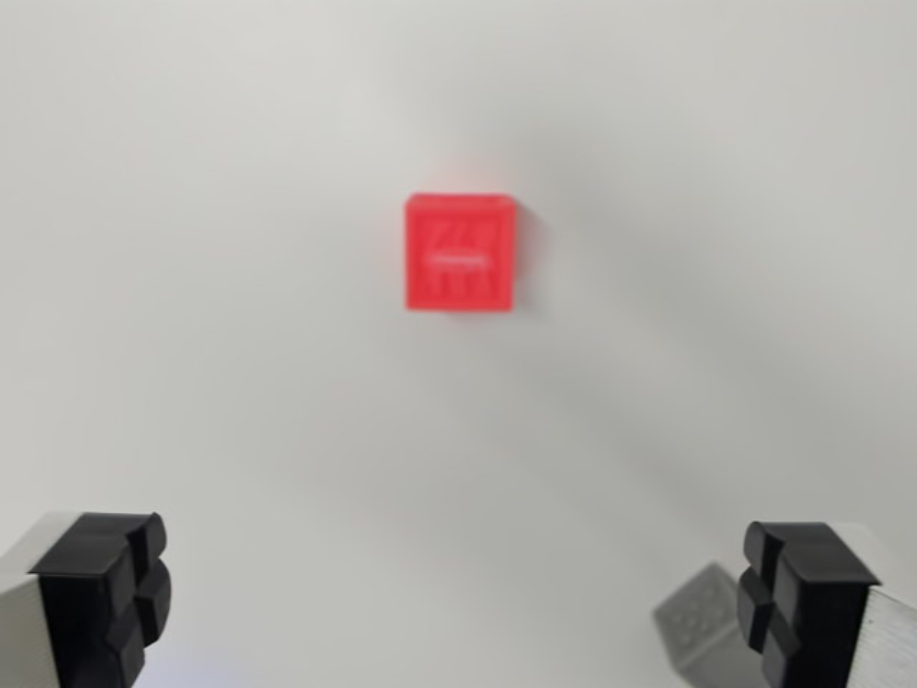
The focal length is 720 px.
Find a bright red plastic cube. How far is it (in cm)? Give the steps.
Pixel: (460, 235)
Edges: (407, 252), (513, 252)
Size in pixels = 513 - 407 = 106 px
Physical size ≈ 5.3 cm
Depth = focal length * physical size / size in pixels = 720 * 5.3 / 106 = 36.0 cm
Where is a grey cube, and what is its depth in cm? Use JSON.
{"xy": [711, 655], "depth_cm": 42.1}
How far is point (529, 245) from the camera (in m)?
0.413
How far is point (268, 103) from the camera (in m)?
0.392
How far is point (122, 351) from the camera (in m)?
0.431
